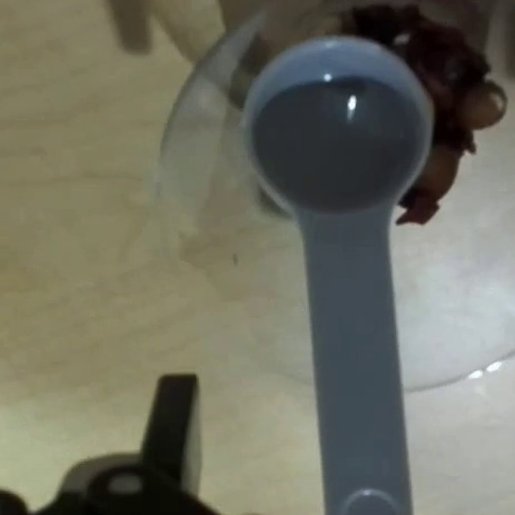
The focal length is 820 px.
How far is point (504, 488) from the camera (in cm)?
28.4
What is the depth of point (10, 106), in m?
0.22
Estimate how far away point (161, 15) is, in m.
0.21
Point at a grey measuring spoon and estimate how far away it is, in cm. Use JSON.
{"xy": [338, 111], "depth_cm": 18.2}
